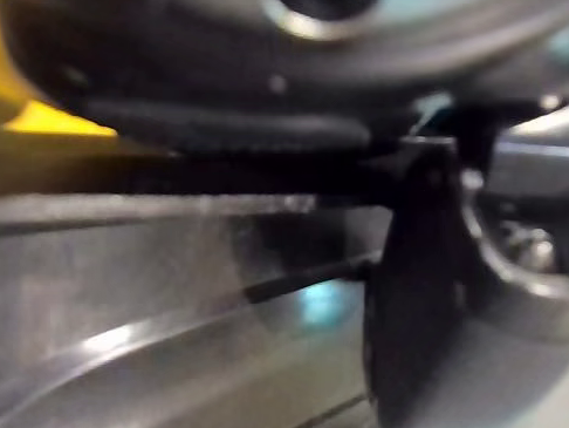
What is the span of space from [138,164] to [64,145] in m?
0.013

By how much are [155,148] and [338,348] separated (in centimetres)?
8.5

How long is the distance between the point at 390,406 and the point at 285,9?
2.77 inches

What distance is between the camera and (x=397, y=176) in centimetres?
7.4

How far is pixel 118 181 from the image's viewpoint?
7.6 cm

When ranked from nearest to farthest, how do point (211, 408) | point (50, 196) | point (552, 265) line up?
point (552, 265)
point (50, 196)
point (211, 408)

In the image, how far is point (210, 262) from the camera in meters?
0.083

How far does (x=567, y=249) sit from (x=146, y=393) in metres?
0.096

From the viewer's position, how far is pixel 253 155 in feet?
0.236

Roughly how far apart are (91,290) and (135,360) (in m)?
0.024

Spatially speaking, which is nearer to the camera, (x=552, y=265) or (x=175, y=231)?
(x=552, y=265)

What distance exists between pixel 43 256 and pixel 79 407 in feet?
0.139

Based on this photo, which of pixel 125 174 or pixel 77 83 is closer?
pixel 77 83

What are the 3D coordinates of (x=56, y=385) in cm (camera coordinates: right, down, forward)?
(-4.8, 3.6, 7.9)

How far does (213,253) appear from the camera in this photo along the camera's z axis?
0.082 metres

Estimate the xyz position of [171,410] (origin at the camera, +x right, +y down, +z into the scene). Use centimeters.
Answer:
(-3.0, 5.2, 9.5)

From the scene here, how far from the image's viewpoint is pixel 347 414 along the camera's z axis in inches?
4.70

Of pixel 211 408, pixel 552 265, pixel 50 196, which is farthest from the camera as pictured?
pixel 211 408

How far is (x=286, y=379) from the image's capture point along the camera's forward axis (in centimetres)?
10.7

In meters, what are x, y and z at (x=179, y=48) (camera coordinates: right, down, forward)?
(-0.012, -0.019, 0.043)

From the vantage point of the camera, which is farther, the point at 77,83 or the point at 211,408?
the point at 211,408

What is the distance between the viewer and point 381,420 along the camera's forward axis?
0.237 ft

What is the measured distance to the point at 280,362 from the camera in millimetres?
106
